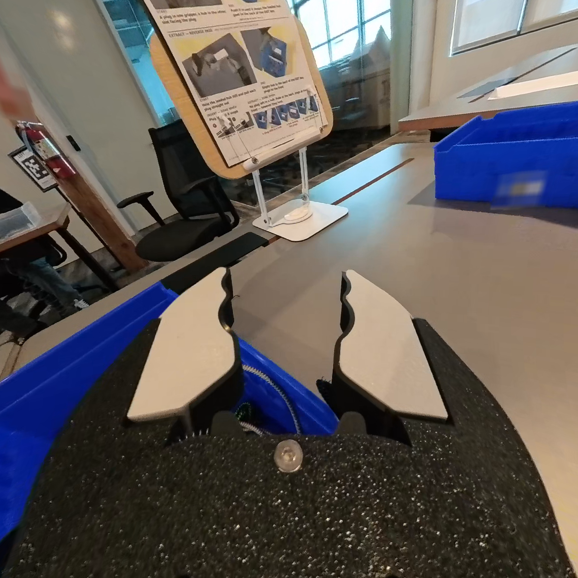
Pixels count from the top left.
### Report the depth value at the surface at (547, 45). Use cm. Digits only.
256.8

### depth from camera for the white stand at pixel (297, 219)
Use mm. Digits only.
591

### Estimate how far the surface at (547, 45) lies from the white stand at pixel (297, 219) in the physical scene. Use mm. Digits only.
4132

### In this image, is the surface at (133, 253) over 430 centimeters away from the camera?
no

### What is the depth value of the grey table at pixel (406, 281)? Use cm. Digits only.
34.9

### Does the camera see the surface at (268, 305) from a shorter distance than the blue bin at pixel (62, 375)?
no

